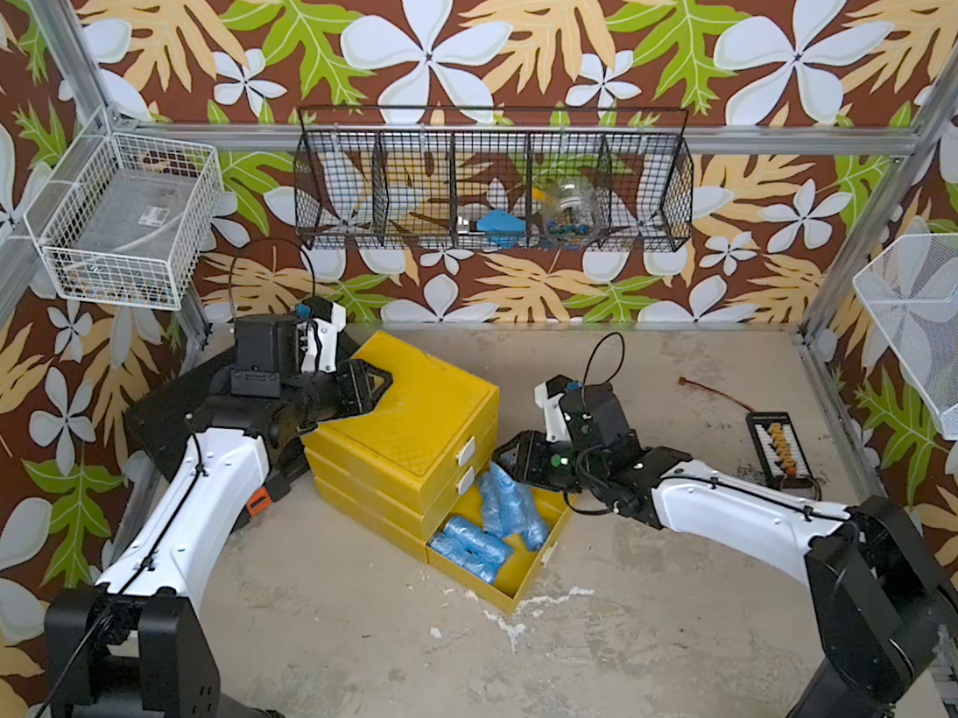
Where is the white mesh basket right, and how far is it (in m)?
(946, 302), 0.913 m
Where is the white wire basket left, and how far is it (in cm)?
(120, 214), 87.1 cm
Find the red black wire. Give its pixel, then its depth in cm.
(682, 380), 114.4 cm
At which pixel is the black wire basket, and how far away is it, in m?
(416, 176), 0.982 m
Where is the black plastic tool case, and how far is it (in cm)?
(205, 397), 62.6 cm
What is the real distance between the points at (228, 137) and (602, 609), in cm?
86.7
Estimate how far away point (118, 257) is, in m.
0.768
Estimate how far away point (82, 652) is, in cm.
42.4
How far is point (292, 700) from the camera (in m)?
0.817
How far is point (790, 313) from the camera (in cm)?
125.8
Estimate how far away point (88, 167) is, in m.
0.862
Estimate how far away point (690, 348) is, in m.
1.210
